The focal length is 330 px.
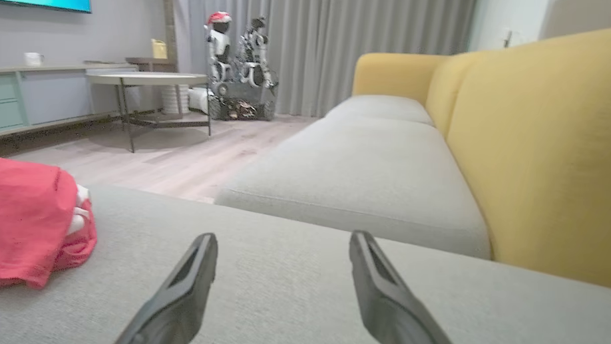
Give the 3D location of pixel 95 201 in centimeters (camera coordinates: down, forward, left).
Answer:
(4.5, 49.4, 33.4)

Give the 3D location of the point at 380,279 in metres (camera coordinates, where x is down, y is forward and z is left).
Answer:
(0.028, 0.085, -0.020)

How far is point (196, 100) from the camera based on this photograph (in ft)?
11.981

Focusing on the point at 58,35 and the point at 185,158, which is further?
the point at 58,35

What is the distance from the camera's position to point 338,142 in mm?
980

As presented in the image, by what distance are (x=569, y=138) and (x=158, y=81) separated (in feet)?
6.841

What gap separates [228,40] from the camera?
371.4 centimetres

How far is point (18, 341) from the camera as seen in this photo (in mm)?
224

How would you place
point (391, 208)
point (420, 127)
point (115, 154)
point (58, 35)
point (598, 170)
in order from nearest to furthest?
1. point (598, 170)
2. point (391, 208)
3. point (420, 127)
4. point (115, 154)
5. point (58, 35)

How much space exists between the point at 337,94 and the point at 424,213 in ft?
10.950

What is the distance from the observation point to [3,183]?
30.5 centimetres

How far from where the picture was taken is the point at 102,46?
2807mm

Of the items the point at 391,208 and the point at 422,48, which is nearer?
the point at 391,208

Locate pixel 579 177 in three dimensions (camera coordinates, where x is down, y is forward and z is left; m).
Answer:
(0.009, 0.479, -0.380)

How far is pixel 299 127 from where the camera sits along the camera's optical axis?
3237 millimetres

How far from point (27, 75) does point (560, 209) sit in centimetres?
257.4

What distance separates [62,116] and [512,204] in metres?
2.588

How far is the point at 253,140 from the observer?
102.88 inches

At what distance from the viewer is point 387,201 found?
642 millimetres

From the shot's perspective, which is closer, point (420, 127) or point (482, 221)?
point (482, 221)

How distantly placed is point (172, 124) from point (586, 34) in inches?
96.49

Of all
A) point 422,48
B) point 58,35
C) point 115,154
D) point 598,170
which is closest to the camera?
point 598,170

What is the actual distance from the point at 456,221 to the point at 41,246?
623 millimetres
